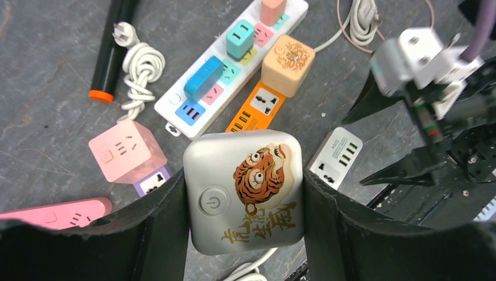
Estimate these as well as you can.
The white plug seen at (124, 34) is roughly 32 mm across.
